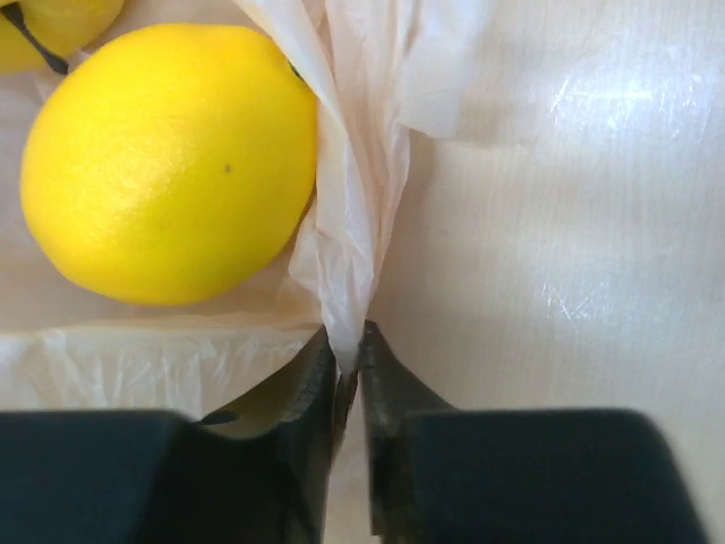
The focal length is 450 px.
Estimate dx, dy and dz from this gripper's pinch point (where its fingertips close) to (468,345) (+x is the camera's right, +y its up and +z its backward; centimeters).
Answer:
(4.1, -0.5, -0.4)

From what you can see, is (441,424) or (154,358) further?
(154,358)

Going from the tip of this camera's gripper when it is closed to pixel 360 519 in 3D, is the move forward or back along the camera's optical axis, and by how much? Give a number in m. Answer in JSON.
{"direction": "forward", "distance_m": 0.024}

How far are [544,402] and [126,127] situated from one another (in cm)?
14.7

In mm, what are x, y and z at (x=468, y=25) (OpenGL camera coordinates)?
(30, 71, -127)

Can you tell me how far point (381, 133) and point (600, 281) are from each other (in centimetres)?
8.0

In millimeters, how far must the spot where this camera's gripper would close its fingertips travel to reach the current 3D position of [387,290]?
20

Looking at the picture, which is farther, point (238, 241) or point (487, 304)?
point (487, 304)

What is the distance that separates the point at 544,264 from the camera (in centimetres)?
13.9

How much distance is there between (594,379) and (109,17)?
19.4 centimetres

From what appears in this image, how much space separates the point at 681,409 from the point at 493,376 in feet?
0.190

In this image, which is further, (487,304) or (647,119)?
(487,304)

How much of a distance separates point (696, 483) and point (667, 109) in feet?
0.387

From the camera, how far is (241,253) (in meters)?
0.117

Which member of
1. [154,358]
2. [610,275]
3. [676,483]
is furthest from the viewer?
[154,358]

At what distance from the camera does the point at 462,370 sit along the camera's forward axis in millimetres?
156

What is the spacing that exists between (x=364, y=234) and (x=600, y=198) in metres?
0.070

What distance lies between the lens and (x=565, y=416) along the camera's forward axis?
0.111ft

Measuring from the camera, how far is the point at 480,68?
129mm

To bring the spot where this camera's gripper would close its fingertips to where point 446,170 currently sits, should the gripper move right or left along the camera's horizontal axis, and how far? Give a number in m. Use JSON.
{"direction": "right", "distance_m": 0.031}

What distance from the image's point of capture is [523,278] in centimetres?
14.2

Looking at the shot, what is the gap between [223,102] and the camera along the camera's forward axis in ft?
0.336

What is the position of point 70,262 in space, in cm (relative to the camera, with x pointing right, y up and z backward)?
(-7.4, 0.3, -11.2)

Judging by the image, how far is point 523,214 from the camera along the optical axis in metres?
0.137

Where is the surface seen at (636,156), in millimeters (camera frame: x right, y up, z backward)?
(76, 33, -124)

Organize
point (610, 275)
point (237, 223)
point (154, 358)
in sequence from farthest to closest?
point (154, 358) > point (610, 275) > point (237, 223)

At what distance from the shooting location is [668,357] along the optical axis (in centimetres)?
13.6
